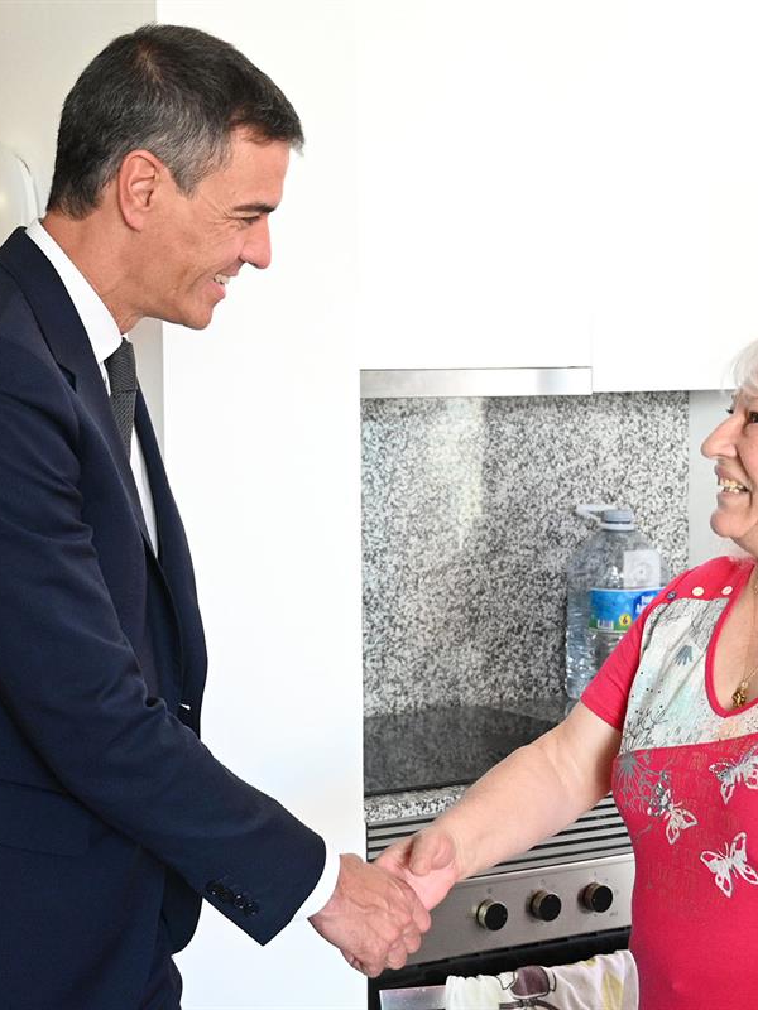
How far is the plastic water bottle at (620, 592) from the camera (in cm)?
306.1
